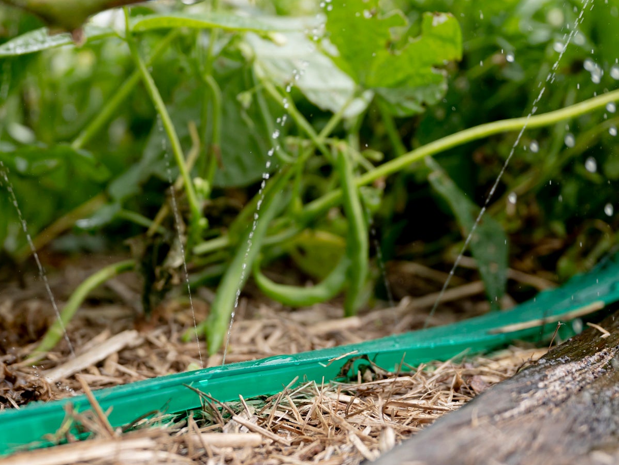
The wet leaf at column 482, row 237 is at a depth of 56.0 cm.
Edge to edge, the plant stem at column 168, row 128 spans 0.5 cm.
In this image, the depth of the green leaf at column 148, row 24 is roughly 46.0 cm.
